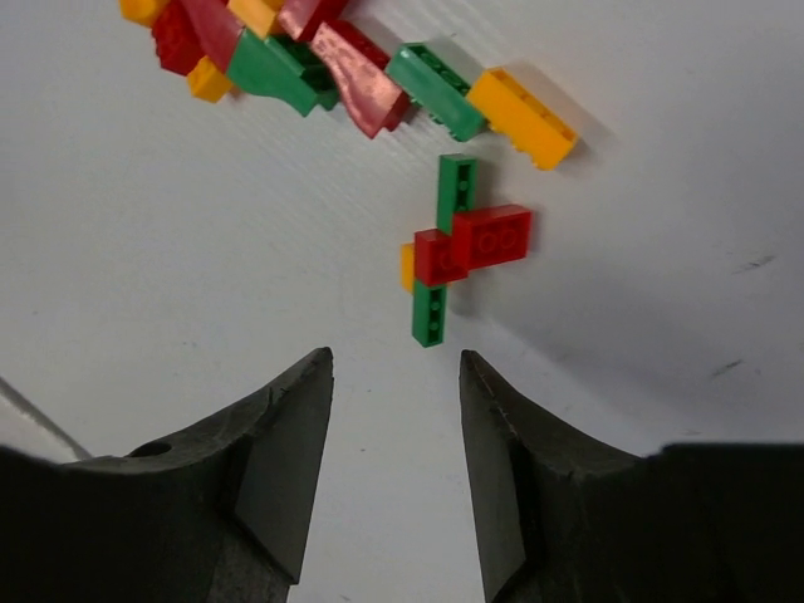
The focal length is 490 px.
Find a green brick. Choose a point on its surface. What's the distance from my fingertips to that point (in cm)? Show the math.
Where the fingertips would meet: at (394, 359), depth ≈ 14.9 cm
Green brick: at (456, 168), depth ≈ 14.7 cm
Ahead = object depth − fingertip depth = 14.7 − 14.9 = -0.2 cm
Right of the fingertips ≈ 1.9 cm
Down from the fingertips ≈ -5.7 cm
Distance = √(ahead² + right² + down²) = √((-0.2)² + 1.9² + (-5.7)²) = 6.0 cm
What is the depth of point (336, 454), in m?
0.257
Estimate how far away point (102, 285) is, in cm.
27.2
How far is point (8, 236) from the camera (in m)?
0.287
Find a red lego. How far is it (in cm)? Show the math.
Location: (490, 238)
Edge pixels: (452, 243), (529, 231)
Span in pixels = √((529 − 452)² + (243 − 231)²) = 78 px
True span ≈ 2.5 cm
Distance = focal length × true span / span in pixels = 490 × 2.5 / 78 = 15.7 cm
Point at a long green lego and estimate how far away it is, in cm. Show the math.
Location: (434, 87)
Edge pixels: (397, 53), (482, 130)
Span in pixels = √((482 − 397)² + (130 − 53)²) = 115 px
True span ≈ 3.2 cm
Distance = focal length × true span / span in pixels = 490 × 3.2 / 115 = 13.6 cm
